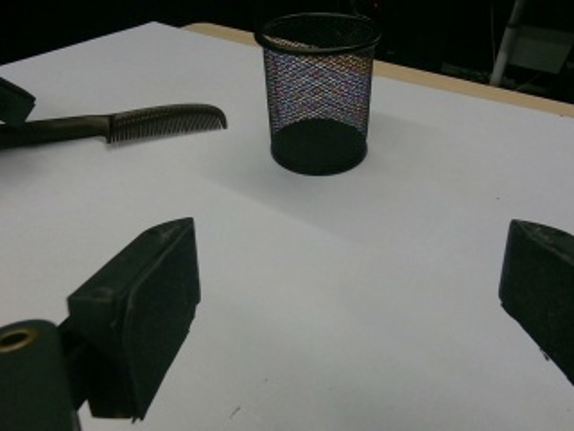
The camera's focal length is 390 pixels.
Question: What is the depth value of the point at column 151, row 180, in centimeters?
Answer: 31.5

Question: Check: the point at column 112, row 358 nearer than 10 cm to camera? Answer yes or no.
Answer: Yes.

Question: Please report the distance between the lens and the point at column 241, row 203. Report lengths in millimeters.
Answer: 288

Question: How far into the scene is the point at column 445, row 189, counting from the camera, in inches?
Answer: 11.4

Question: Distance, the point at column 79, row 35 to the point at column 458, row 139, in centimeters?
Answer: 132.3

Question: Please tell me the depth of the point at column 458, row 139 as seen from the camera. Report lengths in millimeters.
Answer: 340

